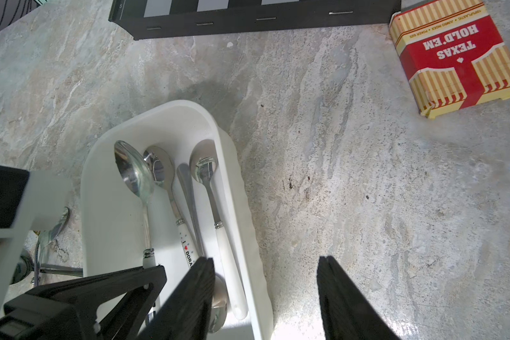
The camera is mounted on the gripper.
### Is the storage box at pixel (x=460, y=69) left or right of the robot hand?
Confirmed: right.

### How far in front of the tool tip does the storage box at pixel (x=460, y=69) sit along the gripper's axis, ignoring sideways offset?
5.0 in ahead.

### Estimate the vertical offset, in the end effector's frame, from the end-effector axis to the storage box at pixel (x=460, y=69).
You'd move 2.4 in up.

